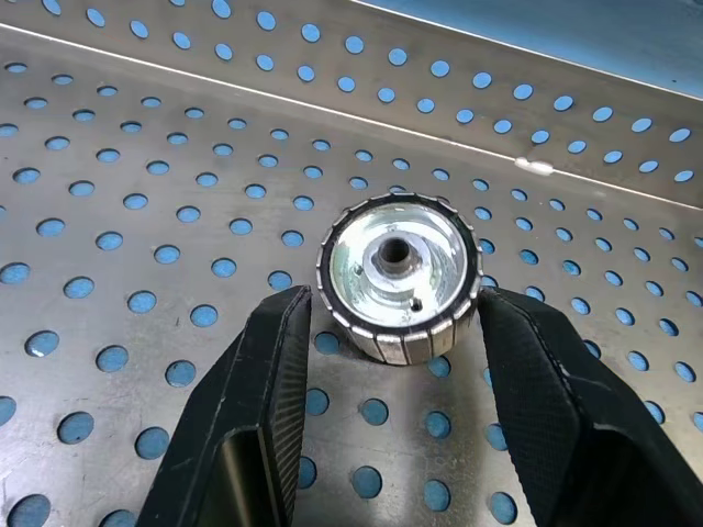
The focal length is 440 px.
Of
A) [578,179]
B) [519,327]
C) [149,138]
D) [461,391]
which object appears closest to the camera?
[519,327]

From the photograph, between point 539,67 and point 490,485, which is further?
point 539,67

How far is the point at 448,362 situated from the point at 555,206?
84 millimetres

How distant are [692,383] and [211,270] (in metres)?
0.140

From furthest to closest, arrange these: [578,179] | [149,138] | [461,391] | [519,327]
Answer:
[578,179] → [149,138] → [461,391] → [519,327]

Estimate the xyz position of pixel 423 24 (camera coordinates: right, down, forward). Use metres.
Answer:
(0.025, -0.079, 0.139)

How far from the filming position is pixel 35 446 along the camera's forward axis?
8.6 cm

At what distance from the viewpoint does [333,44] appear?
0.148 m

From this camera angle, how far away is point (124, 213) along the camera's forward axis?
0.400ft

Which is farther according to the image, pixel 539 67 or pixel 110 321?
pixel 539 67

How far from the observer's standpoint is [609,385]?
0.208 feet

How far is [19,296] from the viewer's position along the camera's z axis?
0.103 meters

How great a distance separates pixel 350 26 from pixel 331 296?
0.096 m

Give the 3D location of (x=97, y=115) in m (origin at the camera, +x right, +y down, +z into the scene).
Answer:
(-0.083, -0.050, 0.142)

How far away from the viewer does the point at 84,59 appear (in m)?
0.156

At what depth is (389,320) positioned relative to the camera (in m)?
0.099

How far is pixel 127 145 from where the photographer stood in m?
0.137

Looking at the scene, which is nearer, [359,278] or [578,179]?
[359,278]

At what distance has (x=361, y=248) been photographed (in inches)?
4.25

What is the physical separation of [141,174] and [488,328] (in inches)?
4.35

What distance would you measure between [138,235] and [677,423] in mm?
154

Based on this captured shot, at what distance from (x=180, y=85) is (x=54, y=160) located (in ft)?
0.177

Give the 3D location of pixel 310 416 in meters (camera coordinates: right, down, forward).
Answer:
(-0.008, 0.034, 0.097)
